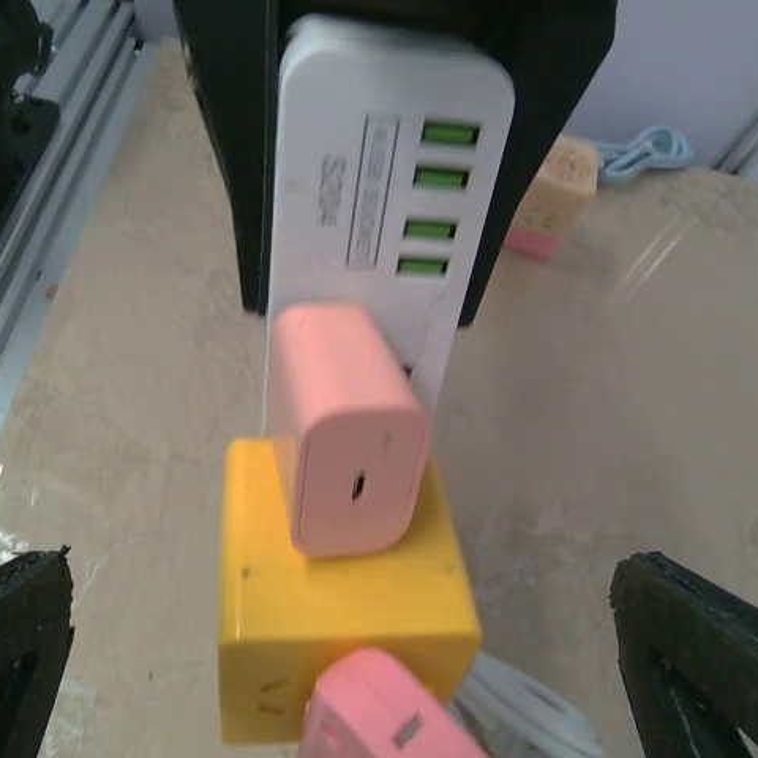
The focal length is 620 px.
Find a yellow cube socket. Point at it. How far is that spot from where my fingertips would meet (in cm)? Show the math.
Where the fingertips would meet: at (340, 590), depth ≈ 9.6 cm
Yellow cube socket: at (296, 611), depth ≈ 13.1 cm
Forward = object depth - fingertip depth = 13.1 - 9.6 = 3.5 cm
Right of the fingertips ≈ -0.9 cm
Down from the fingertips ≈ 1.7 cm
Straight-line distance = √(forward² + right² + down²) = √(3.5² + (-0.9)² + 1.7²) = 4.0 cm
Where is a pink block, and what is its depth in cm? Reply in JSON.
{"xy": [370, 709], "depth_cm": 11.8}
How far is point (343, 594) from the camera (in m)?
0.14
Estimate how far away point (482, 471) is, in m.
0.40
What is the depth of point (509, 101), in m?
0.13
